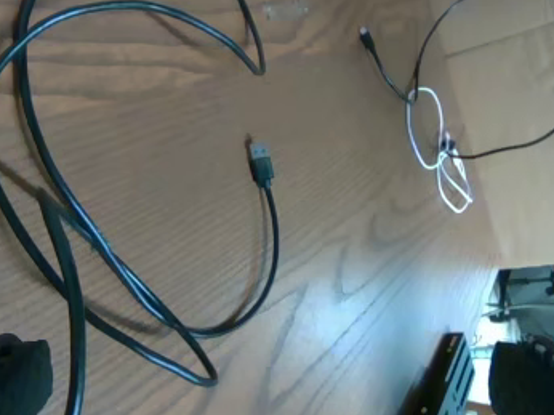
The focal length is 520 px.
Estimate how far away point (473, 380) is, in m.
0.651
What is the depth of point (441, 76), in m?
0.862
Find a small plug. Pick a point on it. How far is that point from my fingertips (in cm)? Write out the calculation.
Where the fingertips would meet: pixel (269, 366), depth: about 9.5 cm
Small plug: pixel (261, 167), depth: about 40.0 cm
Ahead = object depth - fingertip depth = 40.0 - 9.5 = 30.5 cm
Right of the fingertips: about -0.9 cm
Down from the fingertips: about -4.5 cm
Straight-line distance = sqrt(ahead^2 + right^2 + down^2) = sqrt(30.5^2 + (-0.9)^2 + (-4.5)^2) = 30.8 cm
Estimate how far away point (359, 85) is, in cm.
59.1
